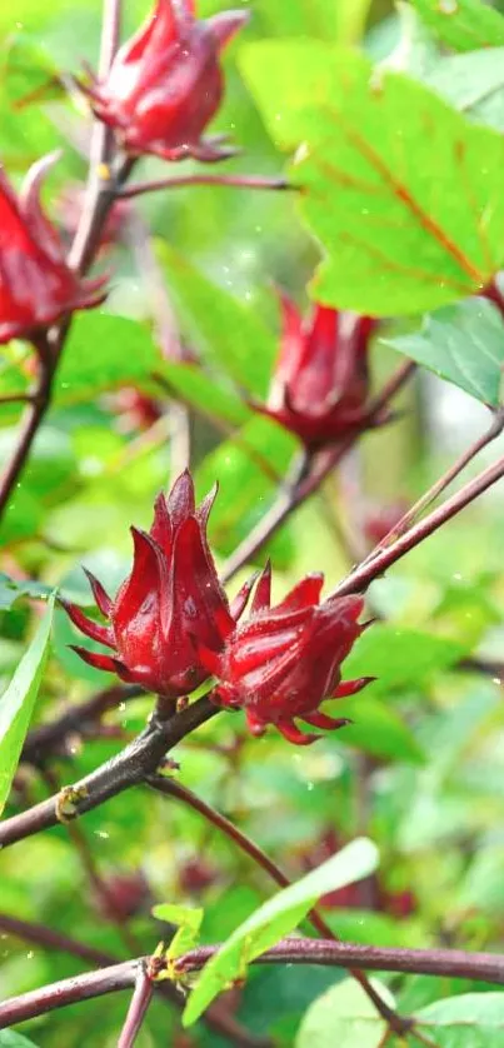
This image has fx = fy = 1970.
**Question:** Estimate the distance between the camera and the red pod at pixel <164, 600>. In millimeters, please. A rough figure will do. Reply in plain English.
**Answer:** 431 millimeters or so.

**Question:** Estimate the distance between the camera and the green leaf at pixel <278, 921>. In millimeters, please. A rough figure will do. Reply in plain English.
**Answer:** 424 millimeters or so.

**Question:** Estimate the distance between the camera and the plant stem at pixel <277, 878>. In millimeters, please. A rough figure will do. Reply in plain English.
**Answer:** 483 millimeters or so.

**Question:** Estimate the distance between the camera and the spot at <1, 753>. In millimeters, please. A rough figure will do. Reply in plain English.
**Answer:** 428 millimeters or so.

